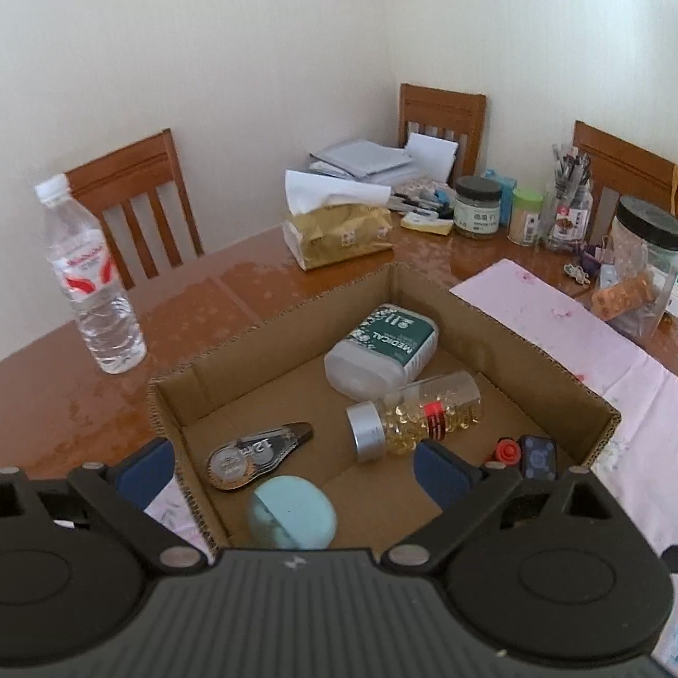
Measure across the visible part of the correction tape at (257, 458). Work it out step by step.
True size ≈ 8.6 cm
Edges: (207, 480), (308, 424)
Apparent size = √((308 - 207)² + (480 - 424)²) = 115 px
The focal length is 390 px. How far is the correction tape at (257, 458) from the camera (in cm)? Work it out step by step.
Distance from the camera = focal length · true size / apparent size = 390 · 8.6 / 115 = 29.2 cm
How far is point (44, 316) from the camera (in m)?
1.016
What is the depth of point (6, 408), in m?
0.381
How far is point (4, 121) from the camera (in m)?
0.671
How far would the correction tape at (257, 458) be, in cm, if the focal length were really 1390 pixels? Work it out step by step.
Distance from the camera = focal length · true size / apparent size = 1390 · 8.6 / 115 = 103.9 cm
